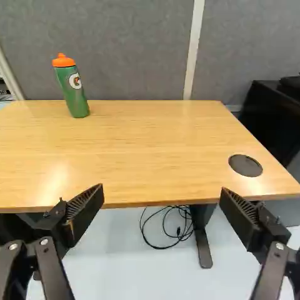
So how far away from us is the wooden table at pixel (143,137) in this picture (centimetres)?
52.6 cm.
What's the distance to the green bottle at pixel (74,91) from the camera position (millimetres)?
555 mm.
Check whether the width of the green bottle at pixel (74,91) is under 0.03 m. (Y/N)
N.
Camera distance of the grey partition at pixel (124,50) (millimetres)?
669 mm.
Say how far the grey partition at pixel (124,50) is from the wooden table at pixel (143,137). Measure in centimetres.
44.6 cm.
